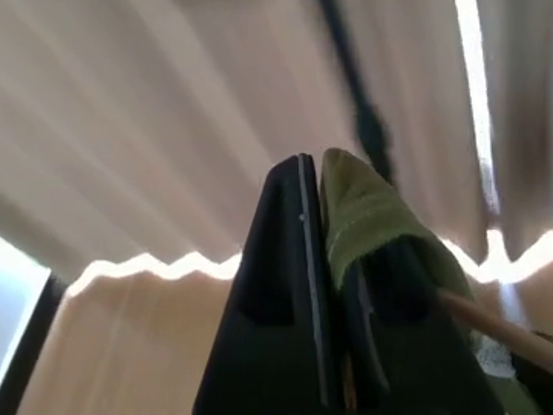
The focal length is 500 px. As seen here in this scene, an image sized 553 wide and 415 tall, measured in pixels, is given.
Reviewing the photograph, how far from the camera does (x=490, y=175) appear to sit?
0.952 meters

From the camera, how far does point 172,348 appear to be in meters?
1.403

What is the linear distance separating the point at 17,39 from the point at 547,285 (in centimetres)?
123.7

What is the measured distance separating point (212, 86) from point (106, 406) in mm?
976

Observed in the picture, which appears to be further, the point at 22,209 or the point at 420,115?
the point at 22,209

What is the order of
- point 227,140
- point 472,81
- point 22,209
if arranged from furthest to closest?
point 22,209 > point 227,140 > point 472,81

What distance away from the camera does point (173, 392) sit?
133.1 centimetres

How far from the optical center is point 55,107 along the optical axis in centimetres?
104.7

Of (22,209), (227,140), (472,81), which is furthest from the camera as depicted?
(22,209)

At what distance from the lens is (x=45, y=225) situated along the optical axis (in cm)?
148.8

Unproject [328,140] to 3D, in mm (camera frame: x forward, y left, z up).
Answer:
(973, -103, 133)

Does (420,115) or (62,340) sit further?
(62,340)

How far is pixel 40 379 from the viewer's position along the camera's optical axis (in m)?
1.518

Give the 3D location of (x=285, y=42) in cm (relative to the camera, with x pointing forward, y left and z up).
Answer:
(79.6, -1.6, 26.8)

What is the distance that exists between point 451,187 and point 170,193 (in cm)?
66.8

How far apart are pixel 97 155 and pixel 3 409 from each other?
849 mm

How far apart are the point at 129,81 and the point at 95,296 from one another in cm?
90.0

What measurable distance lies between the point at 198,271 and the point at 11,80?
0.753 metres

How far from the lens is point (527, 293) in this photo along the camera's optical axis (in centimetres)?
115.5

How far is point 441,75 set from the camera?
0.789 m

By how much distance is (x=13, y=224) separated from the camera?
4.833ft

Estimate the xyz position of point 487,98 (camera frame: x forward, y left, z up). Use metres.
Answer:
(0.799, -0.346, 0.178)

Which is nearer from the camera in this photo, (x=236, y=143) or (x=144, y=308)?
(x=236, y=143)
